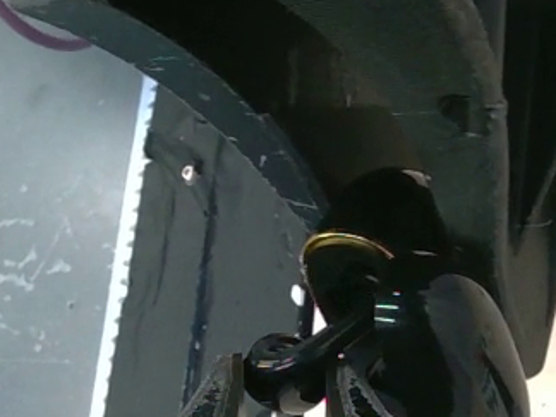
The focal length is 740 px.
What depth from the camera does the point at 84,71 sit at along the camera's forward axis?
50.1cm

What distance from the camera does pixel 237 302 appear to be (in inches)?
14.64

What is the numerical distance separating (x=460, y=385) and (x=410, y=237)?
0.03 metres

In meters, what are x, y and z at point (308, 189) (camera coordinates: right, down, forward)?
(0.006, -0.003, 0.148)

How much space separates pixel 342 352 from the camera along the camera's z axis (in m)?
0.14

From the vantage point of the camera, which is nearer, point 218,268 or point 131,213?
point 218,268

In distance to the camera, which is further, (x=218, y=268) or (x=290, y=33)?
(x=218, y=268)

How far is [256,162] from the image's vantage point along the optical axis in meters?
0.15

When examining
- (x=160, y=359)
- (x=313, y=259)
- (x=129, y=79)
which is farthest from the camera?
(x=129, y=79)

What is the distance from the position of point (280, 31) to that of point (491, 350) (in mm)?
67

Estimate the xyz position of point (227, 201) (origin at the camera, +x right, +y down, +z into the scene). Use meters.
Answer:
(-0.026, -0.003, 0.395)

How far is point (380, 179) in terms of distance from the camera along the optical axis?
14.3 centimetres

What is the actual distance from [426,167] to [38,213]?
39.8 centimetres

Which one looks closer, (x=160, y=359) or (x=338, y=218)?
(x=338, y=218)

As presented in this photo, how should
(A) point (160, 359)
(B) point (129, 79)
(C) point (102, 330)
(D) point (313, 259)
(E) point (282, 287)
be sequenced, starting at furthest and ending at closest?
(B) point (129, 79), (C) point (102, 330), (A) point (160, 359), (E) point (282, 287), (D) point (313, 259)

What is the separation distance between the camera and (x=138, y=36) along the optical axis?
0.12 meters

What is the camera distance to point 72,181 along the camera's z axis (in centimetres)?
47.1

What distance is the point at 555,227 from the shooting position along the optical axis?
154mm

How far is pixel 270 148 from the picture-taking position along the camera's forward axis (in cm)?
14.3

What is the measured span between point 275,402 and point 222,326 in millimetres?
238

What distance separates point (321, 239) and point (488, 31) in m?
0.05

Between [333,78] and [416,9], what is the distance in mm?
58

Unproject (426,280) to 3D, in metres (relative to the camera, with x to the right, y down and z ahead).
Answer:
(0.024, 0.012, 0.120)
